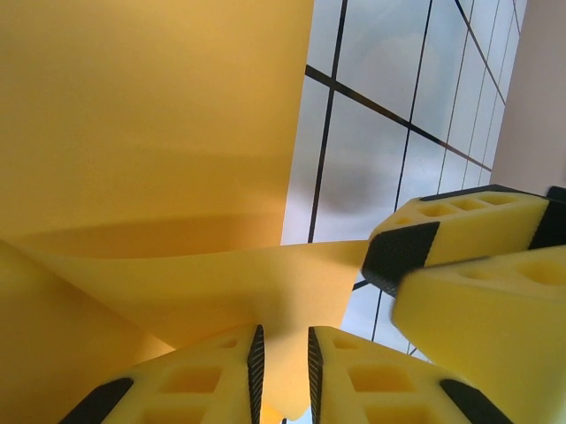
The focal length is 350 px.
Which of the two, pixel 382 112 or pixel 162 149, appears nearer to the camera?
pixel 162 149

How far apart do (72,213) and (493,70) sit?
1.545 feet

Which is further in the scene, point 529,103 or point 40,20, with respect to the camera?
point 529,103

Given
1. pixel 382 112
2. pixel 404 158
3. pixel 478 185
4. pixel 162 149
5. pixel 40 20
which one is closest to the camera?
pixel 40 20

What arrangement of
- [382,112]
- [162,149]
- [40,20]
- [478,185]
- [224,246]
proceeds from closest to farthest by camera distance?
[40,20] < [162,149] < [224,246] < [382,112] < [478,185]

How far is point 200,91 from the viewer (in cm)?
9.6

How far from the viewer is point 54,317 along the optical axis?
0.077 m

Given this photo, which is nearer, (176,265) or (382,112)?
(176,265)

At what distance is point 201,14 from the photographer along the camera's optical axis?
0.092 meters

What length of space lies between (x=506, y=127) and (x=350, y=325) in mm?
533

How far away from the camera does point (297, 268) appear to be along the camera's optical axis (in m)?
0.094

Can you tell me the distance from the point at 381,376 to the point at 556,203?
0.090 m

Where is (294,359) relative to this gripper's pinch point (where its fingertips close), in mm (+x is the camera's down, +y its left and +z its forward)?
(11, -3, 14)

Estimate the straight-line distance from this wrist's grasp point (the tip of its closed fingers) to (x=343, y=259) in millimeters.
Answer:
29

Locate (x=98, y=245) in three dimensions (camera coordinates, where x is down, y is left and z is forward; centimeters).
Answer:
(0.7, 4.3, 8.2)

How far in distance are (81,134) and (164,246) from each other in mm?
36

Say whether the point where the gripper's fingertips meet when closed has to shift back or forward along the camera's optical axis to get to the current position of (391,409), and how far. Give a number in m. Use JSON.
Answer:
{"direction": "back", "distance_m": 0.036}

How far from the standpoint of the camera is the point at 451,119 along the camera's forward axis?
30.0 cm

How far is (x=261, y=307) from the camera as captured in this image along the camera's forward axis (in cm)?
9.1

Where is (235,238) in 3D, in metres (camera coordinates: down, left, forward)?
(0.008, 0.015, 0.118)

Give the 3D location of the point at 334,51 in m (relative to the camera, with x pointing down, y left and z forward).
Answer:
(-0.067, -0.022, 0.143)

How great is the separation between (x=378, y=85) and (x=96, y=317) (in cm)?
16.3

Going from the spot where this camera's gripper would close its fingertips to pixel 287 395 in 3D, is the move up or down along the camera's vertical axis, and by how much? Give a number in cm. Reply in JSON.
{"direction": "down", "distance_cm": 2.6}

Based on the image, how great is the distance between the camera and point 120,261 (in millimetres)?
67

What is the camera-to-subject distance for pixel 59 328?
0.078 m

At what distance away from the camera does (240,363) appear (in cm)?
7.0

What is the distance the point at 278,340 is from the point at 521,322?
0.196 feet
